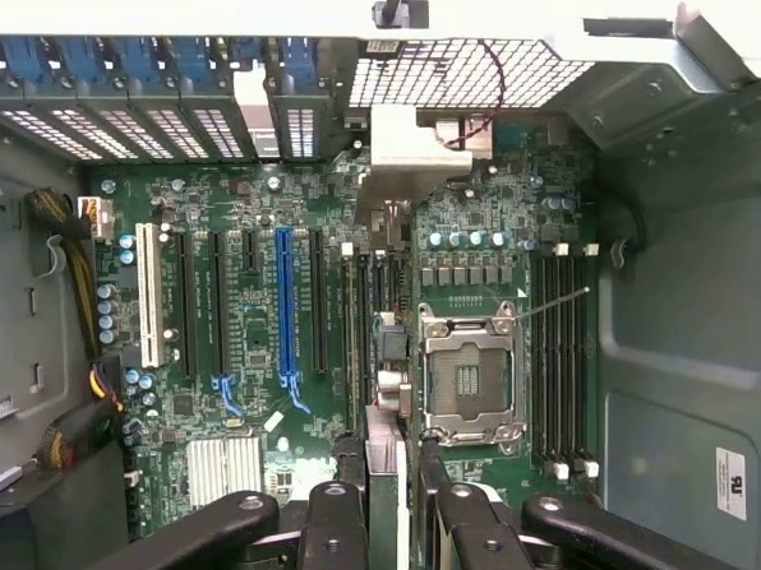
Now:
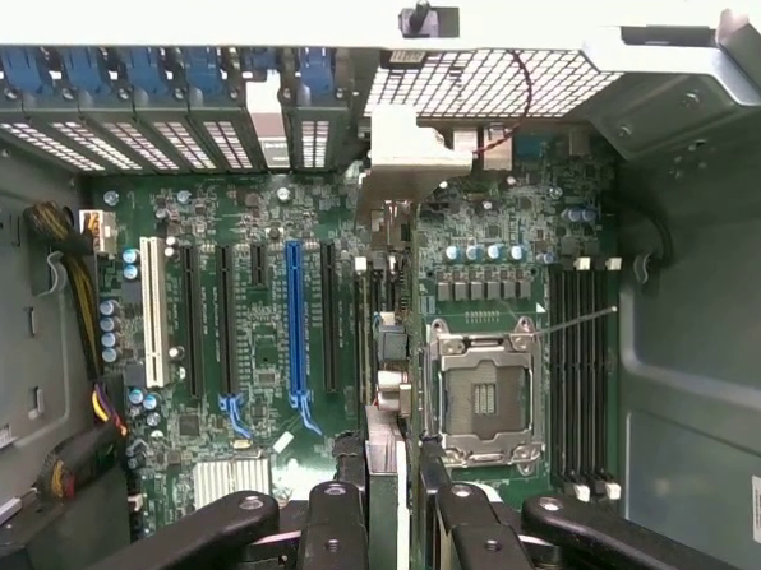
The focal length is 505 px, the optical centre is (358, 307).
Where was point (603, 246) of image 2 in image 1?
[582, 233]
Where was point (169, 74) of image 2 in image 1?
[161, 64]
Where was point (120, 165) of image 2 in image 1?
[117, 153]
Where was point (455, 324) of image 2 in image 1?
[439, 308]
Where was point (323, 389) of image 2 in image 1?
[312, 370]
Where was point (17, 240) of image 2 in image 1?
[18, 223]
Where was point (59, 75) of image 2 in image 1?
[58, 65]
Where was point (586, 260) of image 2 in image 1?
[565, 246]
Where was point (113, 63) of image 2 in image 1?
[108, 53]
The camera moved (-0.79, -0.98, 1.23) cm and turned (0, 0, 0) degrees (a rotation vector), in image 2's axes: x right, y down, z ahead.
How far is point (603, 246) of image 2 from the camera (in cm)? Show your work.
In image 1: (582, 233)
Lens distortion: small
With the camera's turn undone = (582, 233) rotated by (0, 0, 0) degrees = (582, 233)
Shift in x = 582 - 603 = -21 px
Pixels from centre = 582 - 358 = 224 px
Depth = (focal length * move right - pixels from centre * move ahead) / shift = (505 * (-0.79) - 224 * 1.23) / (-21) = (-398.95 - 275.52) / (-21) = -674.47 / (-21) = 32.1 cm
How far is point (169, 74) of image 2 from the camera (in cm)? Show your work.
In image 1: (161, 64)
Lens distortion: small
With the camera's turn undone = (161, 64) rotated by (0, 0, 0) degrees = (161, 64)
Shift in y = 64 - 74 = -10 px
Pixels from centre = 64 - 307 = -243 px
Depth = (focal length * move down - pixels from centre * move ahead) / shift = (505 * (-0.98) - (-243) * 1.23) / (-10) = (-494.9 - (-298.89)) / (-10) = -196.01 / (-10) = 19.6 cm
